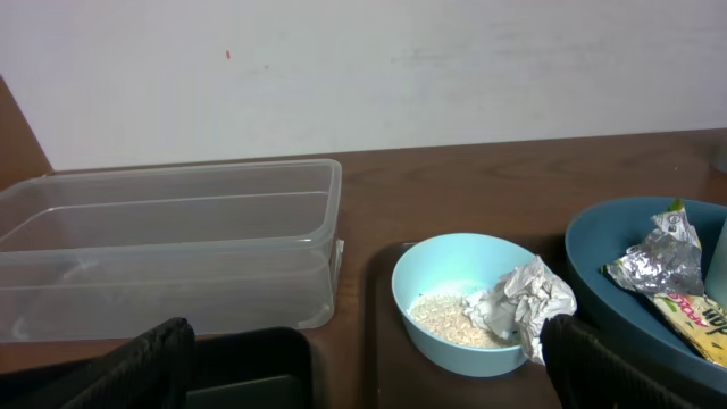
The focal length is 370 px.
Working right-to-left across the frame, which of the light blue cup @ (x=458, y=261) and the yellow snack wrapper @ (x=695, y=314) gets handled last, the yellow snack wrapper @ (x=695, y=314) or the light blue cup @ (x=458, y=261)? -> the light blue cup
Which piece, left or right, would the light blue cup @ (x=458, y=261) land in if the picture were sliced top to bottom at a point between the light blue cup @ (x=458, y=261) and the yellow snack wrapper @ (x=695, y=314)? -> left
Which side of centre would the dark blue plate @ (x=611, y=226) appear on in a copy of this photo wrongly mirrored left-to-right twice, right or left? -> right
